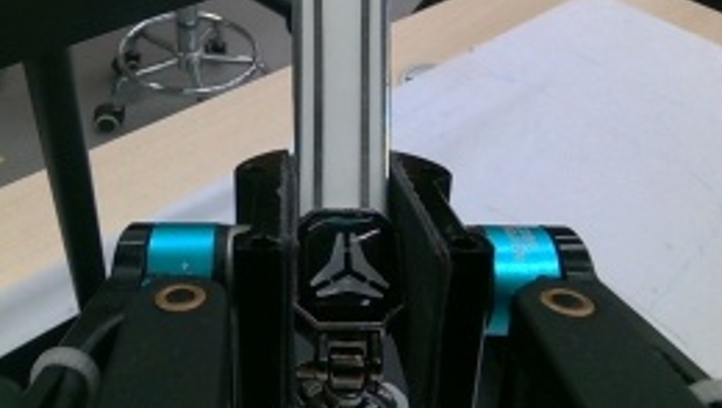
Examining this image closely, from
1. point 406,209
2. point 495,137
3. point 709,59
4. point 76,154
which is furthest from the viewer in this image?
point 709,59

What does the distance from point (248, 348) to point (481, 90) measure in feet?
1.289

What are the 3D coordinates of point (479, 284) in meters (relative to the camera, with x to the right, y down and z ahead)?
(0.014, 0.010, 0.077)

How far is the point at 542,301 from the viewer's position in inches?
2.83

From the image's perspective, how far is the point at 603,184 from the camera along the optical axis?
393 millimetres

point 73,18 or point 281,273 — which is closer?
point 281,273

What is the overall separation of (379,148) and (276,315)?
3.1cm

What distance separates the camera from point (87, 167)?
0.519ft

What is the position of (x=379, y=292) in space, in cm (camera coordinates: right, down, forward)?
(0.2, 1.3, 9.2)

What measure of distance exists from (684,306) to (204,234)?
0.318 m

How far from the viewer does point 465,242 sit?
0.257 ft

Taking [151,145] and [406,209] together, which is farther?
[151,145]

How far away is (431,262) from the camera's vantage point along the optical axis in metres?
0.080

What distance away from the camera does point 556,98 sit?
45.3cm

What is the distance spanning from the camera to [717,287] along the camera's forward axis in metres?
0.349

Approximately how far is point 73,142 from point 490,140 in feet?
0.990

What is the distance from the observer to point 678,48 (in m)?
0.535

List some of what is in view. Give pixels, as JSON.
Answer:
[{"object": "metal key ring", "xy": [329, 398]}]
